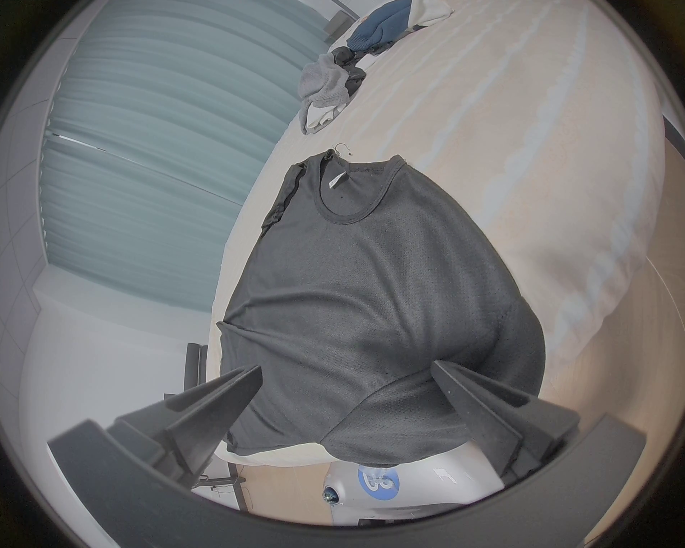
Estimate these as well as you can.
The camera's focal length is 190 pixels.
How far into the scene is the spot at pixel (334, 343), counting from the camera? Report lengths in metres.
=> 0.16m
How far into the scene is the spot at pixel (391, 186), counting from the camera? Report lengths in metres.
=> 0.16m
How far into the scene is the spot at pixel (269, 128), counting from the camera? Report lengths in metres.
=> 1.17m
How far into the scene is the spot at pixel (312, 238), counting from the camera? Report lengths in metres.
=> 0.24m
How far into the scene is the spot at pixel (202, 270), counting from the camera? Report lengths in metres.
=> 1.84m
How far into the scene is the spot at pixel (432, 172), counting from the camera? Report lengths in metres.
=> 0.13m
